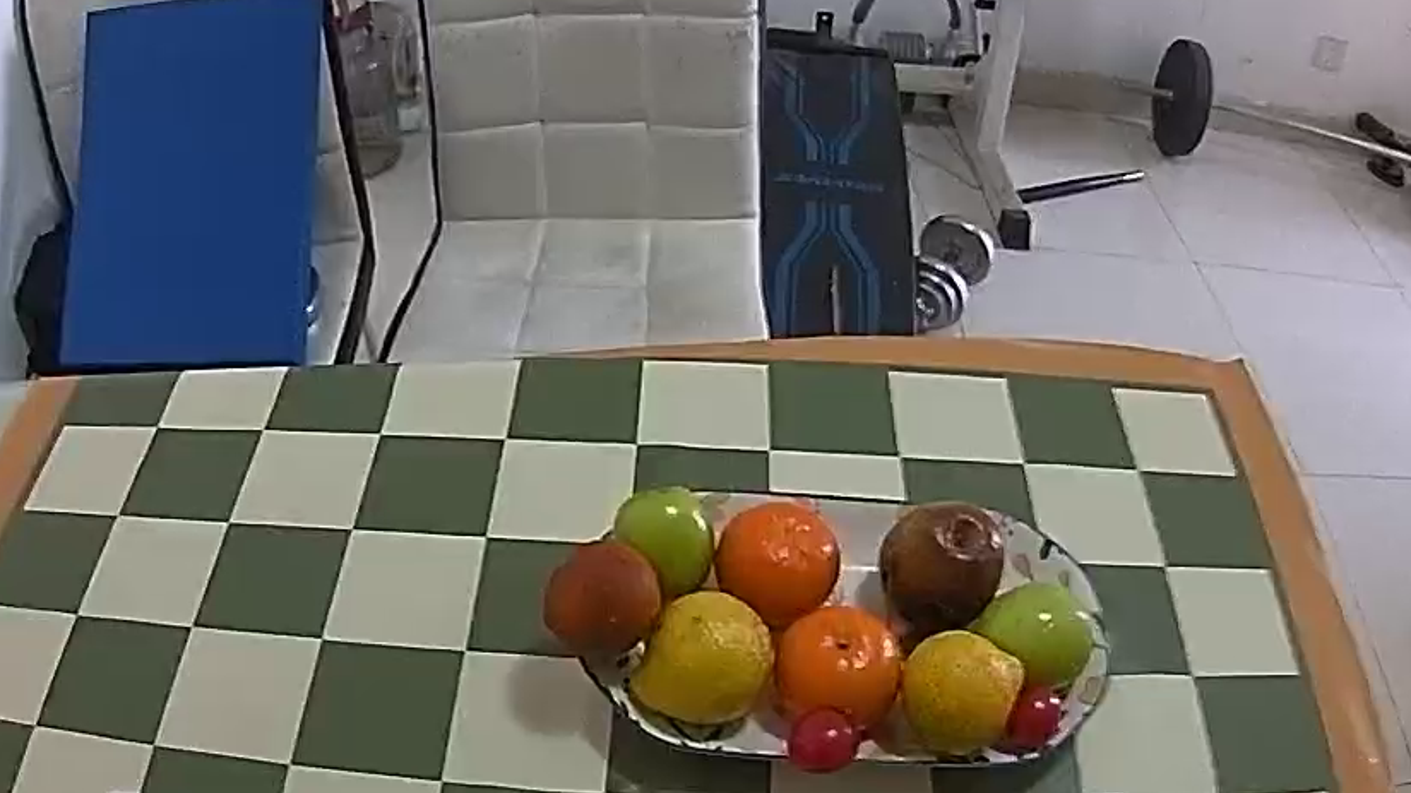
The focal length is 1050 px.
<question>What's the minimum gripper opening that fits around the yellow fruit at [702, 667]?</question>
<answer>2 inches</answer>
